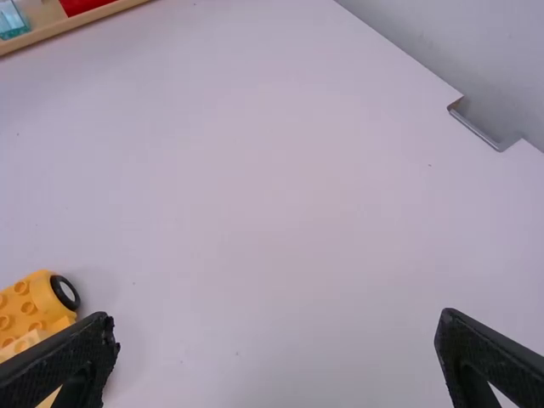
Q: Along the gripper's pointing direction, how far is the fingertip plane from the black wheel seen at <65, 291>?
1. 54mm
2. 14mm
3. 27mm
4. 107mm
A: 4
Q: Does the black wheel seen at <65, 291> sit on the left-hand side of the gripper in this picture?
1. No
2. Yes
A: 2
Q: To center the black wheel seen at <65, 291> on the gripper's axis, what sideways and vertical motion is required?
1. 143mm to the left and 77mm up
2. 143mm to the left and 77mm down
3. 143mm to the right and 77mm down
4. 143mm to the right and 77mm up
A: 2
